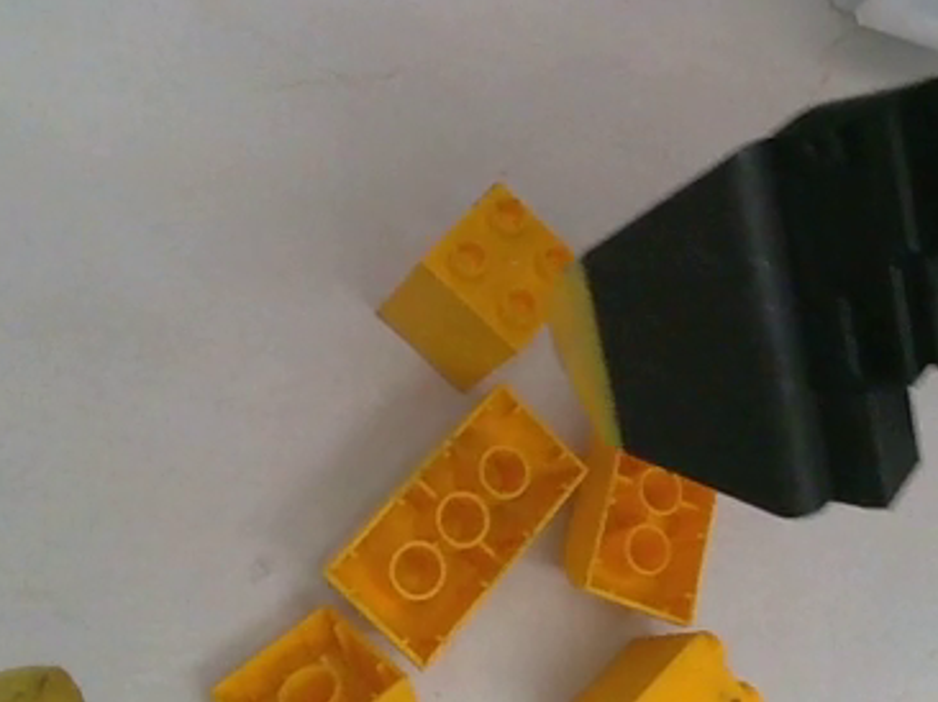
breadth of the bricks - 31 mm.
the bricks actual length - 63 mm.
